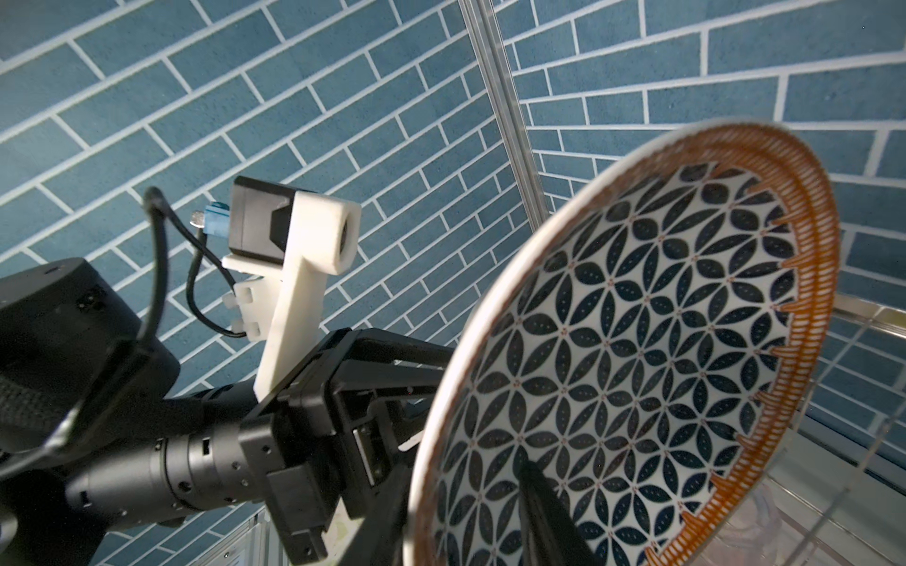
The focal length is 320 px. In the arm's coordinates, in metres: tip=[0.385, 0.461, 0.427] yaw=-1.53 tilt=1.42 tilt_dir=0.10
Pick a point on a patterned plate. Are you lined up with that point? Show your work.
Patterned plate: at (630, 368)
Going straight down, the gripper lands at: (457, 479)
Error right in the picture ≈ 0.069 m
Error up in the picture ≈ 0.055 m
Picture right, in the arm's axes = (cos(yaw), sin(yaw)) = (cos(-1.53), sin(-1.53)) = (0.041, -0.999)
Picture up, in the arm's axes = (-sin(yaw), cos(yaw)) = (0.999, 0.041)
Move = error right × picture right + error up × picture up = 0.069 × (0.041, -0.999) + 0.055 × (0.999, 0.041) = (0.058, -0.067) m
New position = tip + move = (0.385, 0.461) + (0.058, -0.067) = (0.443, 0.394) m
Distance to move = √(0.058² + (-0.067)²) = 0.089 m
Lined up (within 0.02 m)? 0.089 ≥ 0.02, so no
